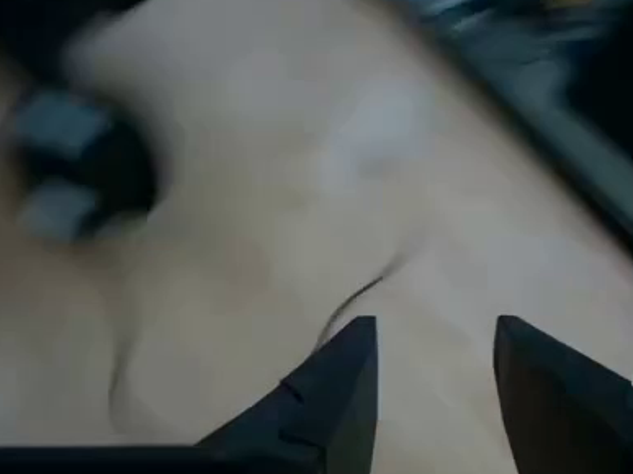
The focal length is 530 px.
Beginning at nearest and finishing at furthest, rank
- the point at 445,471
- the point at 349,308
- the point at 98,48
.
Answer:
the point at 445,471
the point at 349,308
the point at 98,48

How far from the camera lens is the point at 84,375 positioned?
0.255 m

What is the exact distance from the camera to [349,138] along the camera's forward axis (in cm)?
40.0

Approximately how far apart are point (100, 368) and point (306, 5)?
14.61 inches

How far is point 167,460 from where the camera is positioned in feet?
0.120

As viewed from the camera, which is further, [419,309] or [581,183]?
[581,183]

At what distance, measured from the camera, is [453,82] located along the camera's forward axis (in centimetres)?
48.5

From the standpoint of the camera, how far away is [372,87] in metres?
0.446

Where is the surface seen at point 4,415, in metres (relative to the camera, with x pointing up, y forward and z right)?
(-0.075, 0.238, -0.129)

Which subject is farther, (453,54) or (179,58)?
(453,54)

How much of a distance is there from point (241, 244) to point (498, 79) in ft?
0.996

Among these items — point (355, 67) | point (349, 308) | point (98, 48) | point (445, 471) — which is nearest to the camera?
point (445, 471)

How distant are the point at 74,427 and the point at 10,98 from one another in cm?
20.2

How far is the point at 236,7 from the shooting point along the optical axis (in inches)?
18.18

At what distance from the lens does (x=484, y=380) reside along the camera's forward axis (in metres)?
0.301

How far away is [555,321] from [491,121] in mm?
201

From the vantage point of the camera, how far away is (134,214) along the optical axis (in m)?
0.291

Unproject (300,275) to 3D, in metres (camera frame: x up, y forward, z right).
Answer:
(-0.023, 0.315, -0.009)

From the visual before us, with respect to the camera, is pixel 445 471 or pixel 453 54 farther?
pixel 453 54

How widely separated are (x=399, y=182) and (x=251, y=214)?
0.115m

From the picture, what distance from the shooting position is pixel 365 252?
338 millimetres

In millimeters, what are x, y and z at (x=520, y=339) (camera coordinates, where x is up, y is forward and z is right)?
(-18, 88, 35)

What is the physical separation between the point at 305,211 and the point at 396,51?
0.227 m
